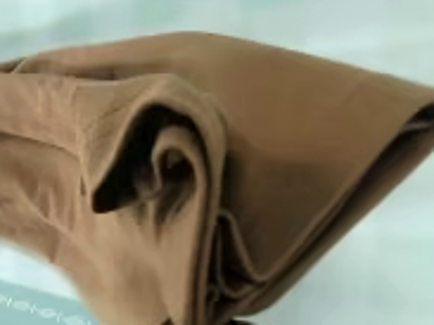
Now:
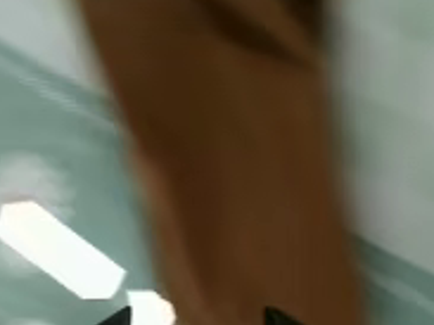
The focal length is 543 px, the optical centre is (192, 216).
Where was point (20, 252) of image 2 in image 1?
out of view
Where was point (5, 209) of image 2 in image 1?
out of view
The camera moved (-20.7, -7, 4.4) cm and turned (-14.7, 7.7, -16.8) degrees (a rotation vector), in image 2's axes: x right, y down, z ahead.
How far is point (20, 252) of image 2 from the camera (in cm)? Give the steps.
Match in image 1: out of view, so can't triangulate
Depth ~ 51.1 cm
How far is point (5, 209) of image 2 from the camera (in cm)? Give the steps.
Match in image 1: out of view, so can't triangulate
Depth ~ 51.0 cm
